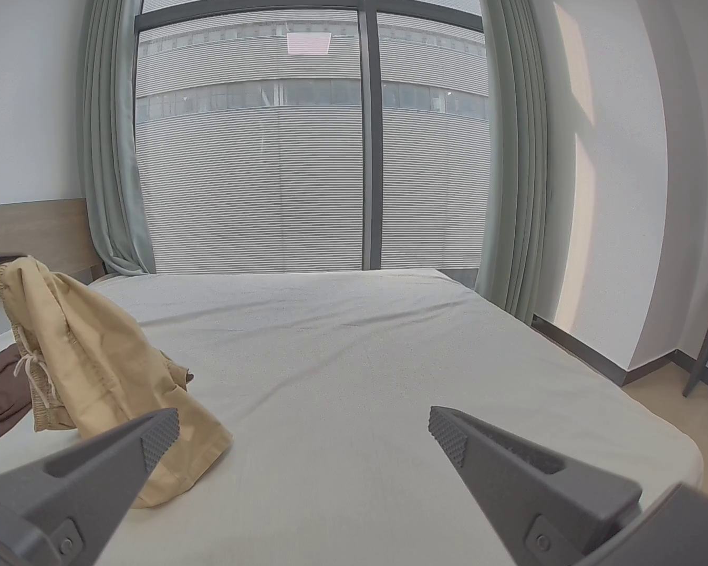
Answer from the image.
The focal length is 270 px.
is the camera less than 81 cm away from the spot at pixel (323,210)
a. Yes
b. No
b
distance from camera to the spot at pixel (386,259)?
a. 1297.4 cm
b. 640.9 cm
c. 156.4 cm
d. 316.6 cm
c
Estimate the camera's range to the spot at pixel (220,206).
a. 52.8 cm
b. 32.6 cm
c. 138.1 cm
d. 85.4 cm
c
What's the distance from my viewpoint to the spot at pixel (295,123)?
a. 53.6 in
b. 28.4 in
a
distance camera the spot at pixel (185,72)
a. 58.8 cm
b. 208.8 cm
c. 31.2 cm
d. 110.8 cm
d
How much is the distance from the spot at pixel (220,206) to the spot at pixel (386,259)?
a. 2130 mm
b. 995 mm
b
